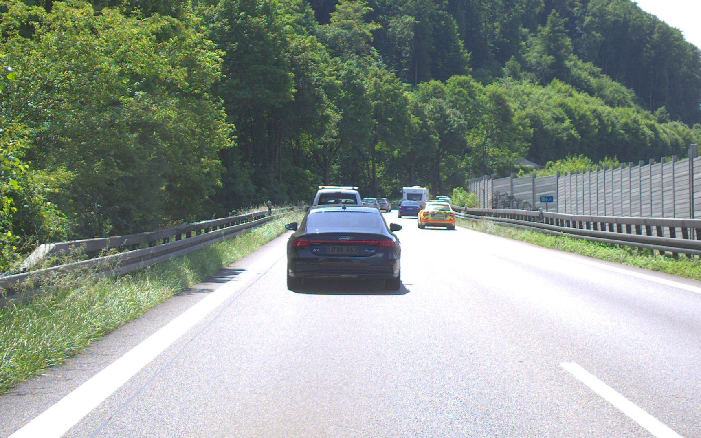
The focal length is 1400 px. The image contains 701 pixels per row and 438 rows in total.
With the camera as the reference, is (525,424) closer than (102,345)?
Yes

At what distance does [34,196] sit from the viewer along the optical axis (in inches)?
739

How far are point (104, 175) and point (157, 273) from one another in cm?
201

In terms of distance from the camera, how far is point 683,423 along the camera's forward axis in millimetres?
9572

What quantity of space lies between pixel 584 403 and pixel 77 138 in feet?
49.3

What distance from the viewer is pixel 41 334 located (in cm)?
1244

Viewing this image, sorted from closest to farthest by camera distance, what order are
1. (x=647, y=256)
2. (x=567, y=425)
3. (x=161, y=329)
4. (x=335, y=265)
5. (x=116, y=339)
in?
(x=567, y=425)
(x=116, y=339)
(x=161, y=329)
(x=335, y=265)
(x=647, y=256)

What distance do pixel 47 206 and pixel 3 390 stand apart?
356 inches

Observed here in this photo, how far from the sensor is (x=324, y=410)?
10168mm

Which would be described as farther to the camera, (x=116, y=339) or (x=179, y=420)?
(x=116, y=339)

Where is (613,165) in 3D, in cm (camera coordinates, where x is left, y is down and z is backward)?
(-1294, -262, -6868)

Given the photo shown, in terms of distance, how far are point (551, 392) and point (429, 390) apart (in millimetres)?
972

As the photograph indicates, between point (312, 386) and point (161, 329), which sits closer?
point (312, 386)

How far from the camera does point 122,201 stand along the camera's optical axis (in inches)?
1119

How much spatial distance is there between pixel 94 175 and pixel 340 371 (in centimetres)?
1129

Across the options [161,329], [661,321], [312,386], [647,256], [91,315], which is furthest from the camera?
[647,256]

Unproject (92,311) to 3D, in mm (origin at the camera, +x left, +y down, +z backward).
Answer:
(2641, 942, -14308)

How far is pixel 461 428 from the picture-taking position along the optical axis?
9.31 meters

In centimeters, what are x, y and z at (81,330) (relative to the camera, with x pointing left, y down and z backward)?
(260, 107, -1350)

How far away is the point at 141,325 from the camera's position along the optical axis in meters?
16.4

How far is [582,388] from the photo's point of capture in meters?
11.4

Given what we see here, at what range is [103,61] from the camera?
2229cm

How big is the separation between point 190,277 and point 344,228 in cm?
274
